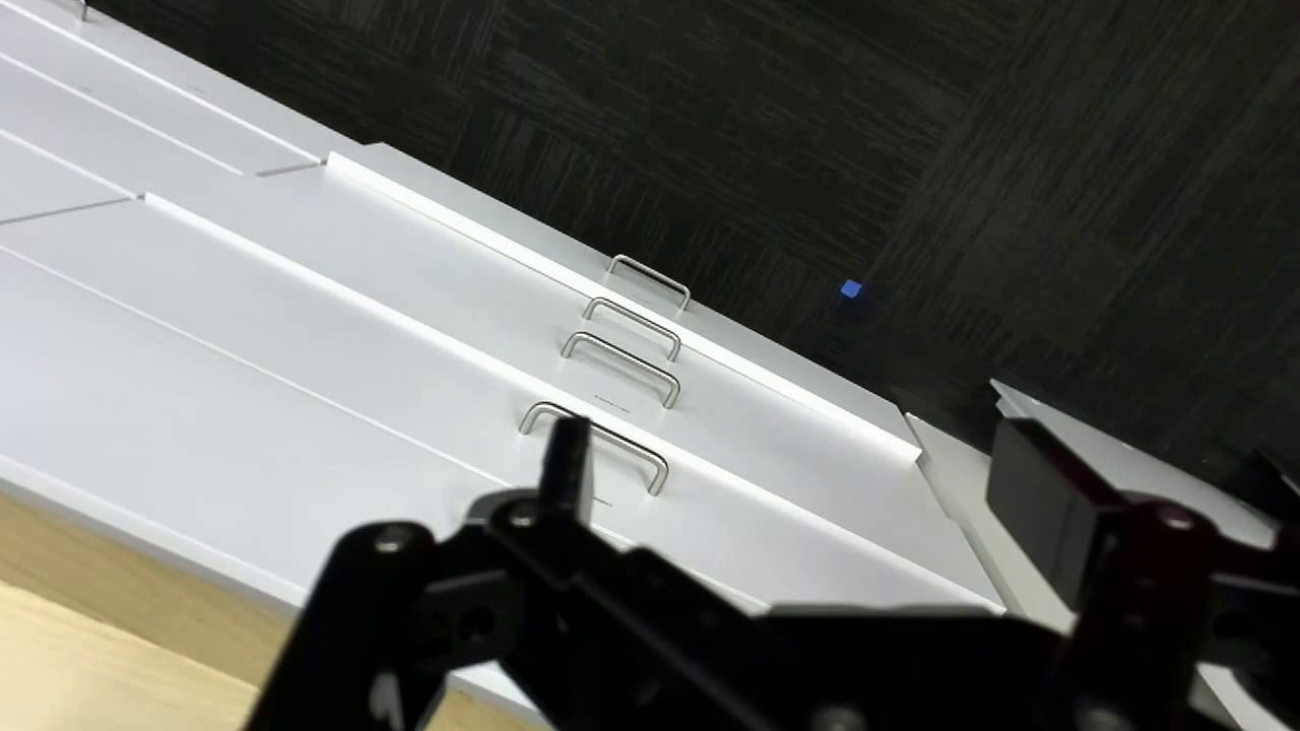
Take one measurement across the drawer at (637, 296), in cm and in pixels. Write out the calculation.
Real size ~ 76.9 cm
Edge pixels: (352, 152), (915, 437)
Size in the image = sqrt((915 - 352)**2 + (437 - 152)**2) = 631 px
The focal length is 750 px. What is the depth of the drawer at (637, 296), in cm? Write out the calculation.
Distance = focal length * real size / size in the image = 750 * 76.9 / 631 = 91.4 cm
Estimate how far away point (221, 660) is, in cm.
27.9
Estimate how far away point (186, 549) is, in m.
0.32
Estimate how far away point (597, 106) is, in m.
1.05
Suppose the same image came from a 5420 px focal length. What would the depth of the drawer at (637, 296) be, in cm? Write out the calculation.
Distance = focal length * real size / size in the image = 5420 * 76.9 / 631 = 660.5 cm
